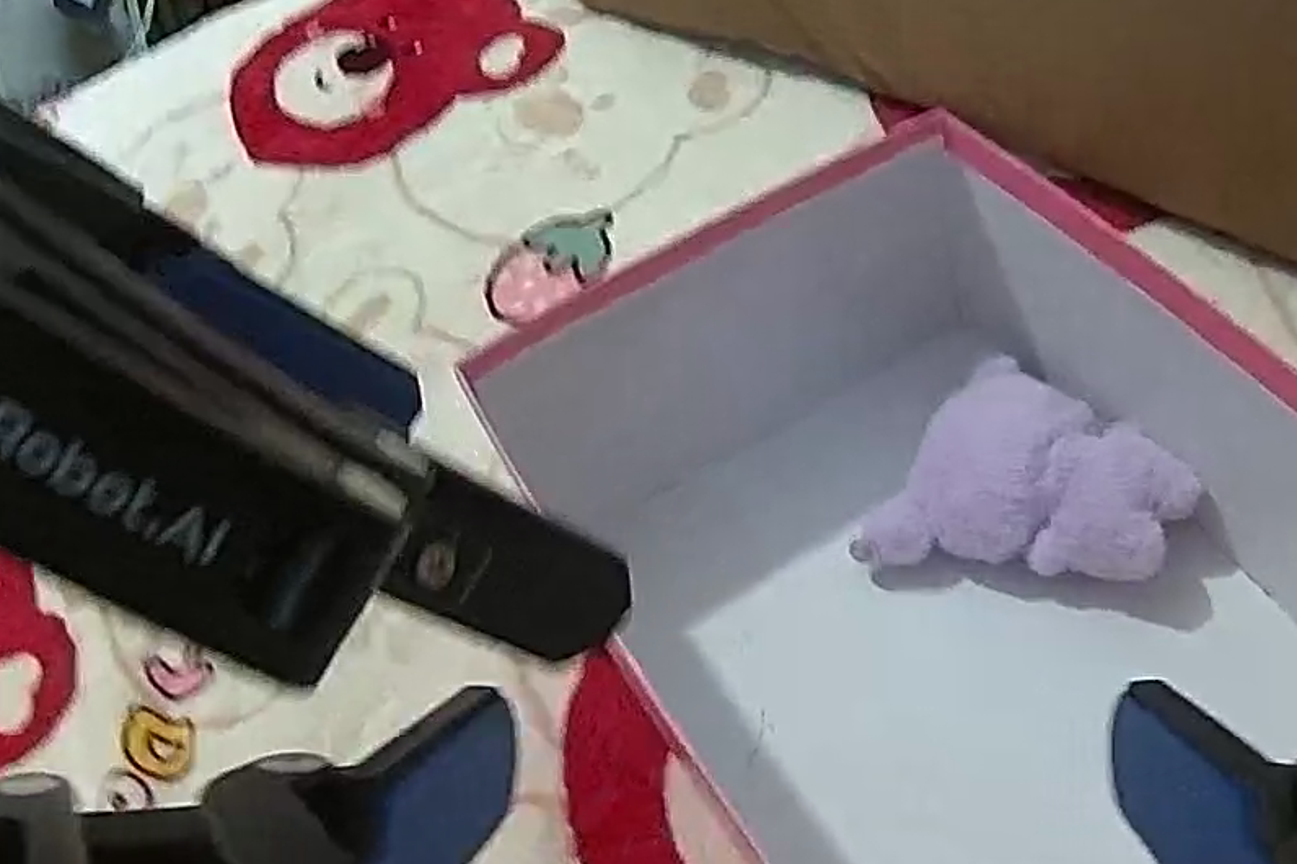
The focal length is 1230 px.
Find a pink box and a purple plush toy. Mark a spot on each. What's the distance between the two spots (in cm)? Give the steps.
Pink box: at (901, 740), depth: about 34.8 cm
Purple plush toy: at (1020, 475), depth: about 36.4 cm
Gap across the image: about 8.5 cm
Depth gap = 36.4 - 34.8 = 1.6 cm
Distance = sqrt(gap across the image^2 + depth gap^2) = sqrt(8.5^2 + 1.6^2) = 8.6 cm
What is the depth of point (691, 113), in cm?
57.4
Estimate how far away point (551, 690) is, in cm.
37.6
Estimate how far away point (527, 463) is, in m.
0.373
